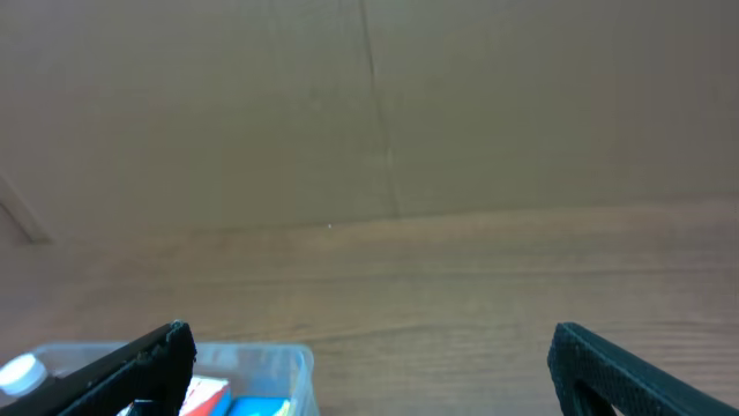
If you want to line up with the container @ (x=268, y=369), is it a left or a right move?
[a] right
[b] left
b
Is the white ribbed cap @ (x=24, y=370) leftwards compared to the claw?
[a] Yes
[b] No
a
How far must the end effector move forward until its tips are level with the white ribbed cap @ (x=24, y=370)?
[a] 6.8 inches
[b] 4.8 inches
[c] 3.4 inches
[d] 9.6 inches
a
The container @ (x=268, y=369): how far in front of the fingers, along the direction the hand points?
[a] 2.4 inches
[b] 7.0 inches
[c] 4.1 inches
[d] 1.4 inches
b
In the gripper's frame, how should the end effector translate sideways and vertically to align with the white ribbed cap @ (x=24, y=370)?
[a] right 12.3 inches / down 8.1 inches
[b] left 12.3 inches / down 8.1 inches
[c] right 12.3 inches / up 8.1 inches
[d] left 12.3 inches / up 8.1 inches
b
